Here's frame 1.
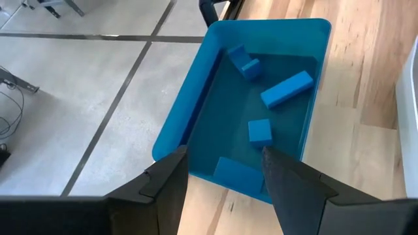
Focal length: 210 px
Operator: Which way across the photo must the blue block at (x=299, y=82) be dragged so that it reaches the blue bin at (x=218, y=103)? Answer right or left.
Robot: left
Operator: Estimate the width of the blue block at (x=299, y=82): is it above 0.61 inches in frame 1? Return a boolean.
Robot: true
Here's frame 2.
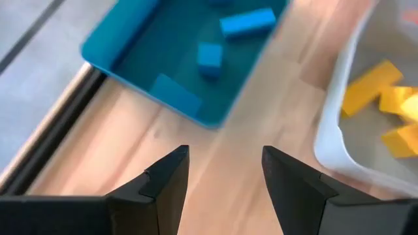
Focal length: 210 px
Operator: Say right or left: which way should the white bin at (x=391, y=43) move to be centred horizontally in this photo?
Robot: left
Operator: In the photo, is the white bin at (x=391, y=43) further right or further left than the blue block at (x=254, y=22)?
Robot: right
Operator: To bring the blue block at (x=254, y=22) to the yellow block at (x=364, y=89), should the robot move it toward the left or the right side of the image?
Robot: right
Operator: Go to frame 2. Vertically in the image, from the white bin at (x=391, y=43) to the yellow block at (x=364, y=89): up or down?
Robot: down
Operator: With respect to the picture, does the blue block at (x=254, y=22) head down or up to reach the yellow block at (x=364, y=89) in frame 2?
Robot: down
